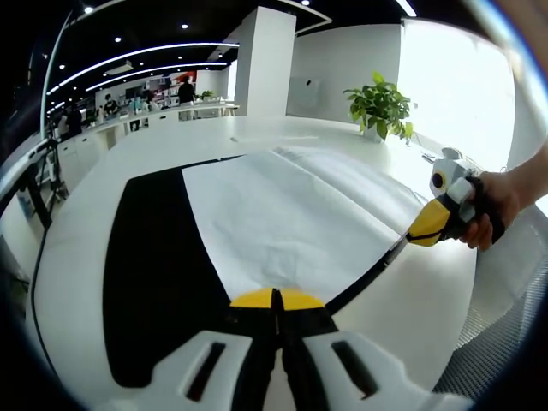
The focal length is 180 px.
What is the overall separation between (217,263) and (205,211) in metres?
0.077

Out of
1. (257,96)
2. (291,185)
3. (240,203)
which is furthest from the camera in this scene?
(257,96)

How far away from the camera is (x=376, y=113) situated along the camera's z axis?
680mm

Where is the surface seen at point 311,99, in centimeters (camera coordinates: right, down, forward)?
(63.8, -194.5, 286.9)

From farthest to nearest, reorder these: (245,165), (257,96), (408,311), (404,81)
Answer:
(257,96) → (404,81) → (245,165) → (408,311)

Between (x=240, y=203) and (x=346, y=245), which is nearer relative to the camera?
(x=346, y=245)

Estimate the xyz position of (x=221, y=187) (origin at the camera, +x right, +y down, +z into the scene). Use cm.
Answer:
(-7.6, -2.5, 23.8)

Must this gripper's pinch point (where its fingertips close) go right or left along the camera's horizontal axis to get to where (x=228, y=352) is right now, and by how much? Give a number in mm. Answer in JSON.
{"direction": "left", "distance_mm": 20}

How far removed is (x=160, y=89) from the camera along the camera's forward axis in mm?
3268

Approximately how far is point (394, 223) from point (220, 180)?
0.245 metres

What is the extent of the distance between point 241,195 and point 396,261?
19.7cm

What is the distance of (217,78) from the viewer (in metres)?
5.364

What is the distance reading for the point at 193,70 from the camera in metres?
4.706

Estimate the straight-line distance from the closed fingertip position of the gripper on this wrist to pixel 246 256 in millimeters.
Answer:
45

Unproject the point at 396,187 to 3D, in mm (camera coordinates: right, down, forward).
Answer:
(219, -32, 277)

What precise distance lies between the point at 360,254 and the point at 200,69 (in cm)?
744.7

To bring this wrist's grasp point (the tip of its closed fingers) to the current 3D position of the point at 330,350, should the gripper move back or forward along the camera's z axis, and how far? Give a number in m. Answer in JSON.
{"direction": "back", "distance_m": 0.067}

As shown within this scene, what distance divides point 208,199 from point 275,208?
0.274ft

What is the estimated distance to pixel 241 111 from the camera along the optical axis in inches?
103.89

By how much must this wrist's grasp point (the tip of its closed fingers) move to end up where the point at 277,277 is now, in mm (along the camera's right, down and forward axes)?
(-3, -3, 16)

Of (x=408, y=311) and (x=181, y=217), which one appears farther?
(x=181, y=217)

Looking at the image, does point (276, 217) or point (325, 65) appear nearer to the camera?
point (276, 217)

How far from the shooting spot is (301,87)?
2922mm

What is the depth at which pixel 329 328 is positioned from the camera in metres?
0.065

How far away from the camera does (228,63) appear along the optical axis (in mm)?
5093

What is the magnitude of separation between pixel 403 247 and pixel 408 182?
0.265m

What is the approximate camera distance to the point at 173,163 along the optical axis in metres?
0.310
